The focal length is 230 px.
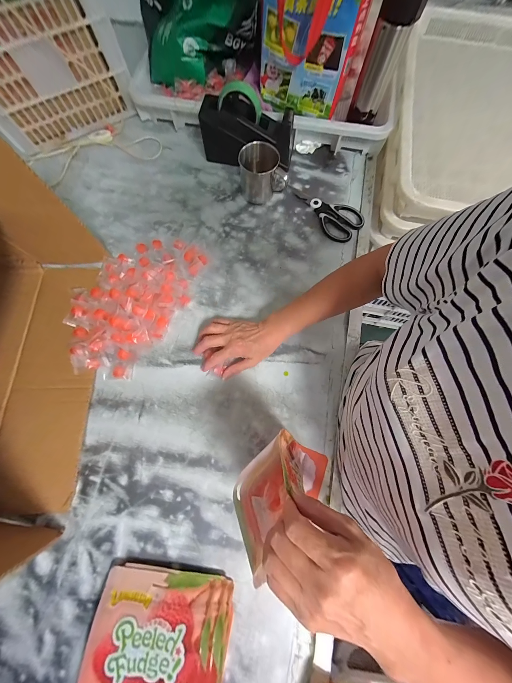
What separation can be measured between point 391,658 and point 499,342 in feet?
0.807

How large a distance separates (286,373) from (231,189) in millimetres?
452

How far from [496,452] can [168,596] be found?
0.436 metres

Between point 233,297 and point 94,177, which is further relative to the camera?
point 94,177

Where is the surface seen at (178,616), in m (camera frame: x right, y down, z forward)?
(-0.105, 0.374, 0.319)

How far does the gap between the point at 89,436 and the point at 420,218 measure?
755 mm

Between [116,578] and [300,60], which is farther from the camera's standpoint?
[300,60]

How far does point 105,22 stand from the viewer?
0.467 m

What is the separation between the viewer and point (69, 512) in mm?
372

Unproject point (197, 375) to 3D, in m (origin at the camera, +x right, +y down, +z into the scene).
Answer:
(-0.107, 0.062, 0.433)

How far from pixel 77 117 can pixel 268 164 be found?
48.7cm

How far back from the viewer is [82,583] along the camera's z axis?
1.146 feet

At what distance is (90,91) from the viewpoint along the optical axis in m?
0.542

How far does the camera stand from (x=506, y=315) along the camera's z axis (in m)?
0.174

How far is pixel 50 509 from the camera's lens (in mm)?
373

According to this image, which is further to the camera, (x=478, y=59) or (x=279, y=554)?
(x=478, y=59)

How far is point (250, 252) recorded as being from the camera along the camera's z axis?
506mm

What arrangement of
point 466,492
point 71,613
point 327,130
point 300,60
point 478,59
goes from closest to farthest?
1. point 466,492
2. point 71,613
3. point 300,60
4. point 327,130
5. point 478,59

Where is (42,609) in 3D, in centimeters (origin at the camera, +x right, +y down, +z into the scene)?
(-31.0, 38.8, 34.1)

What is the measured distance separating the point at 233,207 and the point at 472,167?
0.493m

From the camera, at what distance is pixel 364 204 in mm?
529

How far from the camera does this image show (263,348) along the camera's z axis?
408 millimetres

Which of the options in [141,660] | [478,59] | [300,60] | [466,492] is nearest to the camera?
[466,492]
